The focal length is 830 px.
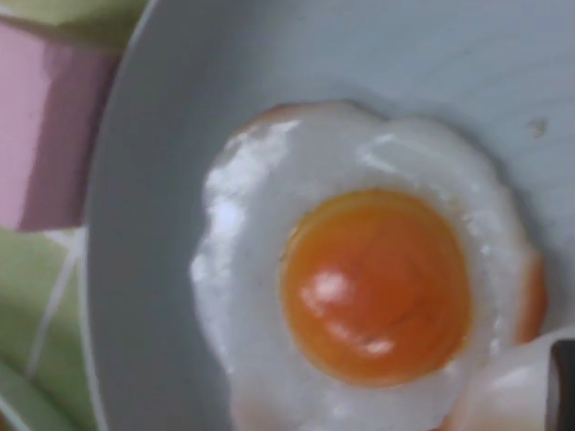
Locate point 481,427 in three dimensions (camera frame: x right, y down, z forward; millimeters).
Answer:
(30, 33, 129)

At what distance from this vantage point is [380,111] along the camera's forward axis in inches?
6.20

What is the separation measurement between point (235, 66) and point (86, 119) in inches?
1.16

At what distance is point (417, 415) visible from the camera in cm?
15.5

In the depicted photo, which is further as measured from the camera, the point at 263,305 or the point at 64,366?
the point at 64,366

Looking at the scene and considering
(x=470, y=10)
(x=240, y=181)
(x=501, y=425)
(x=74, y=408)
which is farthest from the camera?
(x=74, y=408)

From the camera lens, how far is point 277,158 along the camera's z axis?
0.543 feet

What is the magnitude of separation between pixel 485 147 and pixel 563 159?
0.046 ft

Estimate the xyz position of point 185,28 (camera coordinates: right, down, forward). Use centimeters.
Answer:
(-1.9, -3.5, 16.1)

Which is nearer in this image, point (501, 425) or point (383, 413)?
point (501, 425)

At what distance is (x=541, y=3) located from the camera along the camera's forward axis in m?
0.143

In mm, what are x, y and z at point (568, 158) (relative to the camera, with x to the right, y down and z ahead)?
(49, -10, 142)

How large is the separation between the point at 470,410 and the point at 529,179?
42mm

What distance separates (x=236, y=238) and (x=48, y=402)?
0.062 metres

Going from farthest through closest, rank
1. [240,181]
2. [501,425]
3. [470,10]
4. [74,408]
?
[74,408] > [240,181] > [470,10] > [501,425]

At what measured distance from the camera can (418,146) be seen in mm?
152

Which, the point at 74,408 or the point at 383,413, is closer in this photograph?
the point at 383,413

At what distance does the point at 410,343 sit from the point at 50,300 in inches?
3.65

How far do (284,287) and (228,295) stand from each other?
0.049ft

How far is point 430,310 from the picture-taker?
0.476 ft

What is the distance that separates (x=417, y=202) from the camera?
0.150 meters

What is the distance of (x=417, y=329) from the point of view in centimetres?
14.6

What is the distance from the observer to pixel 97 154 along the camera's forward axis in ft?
0.541
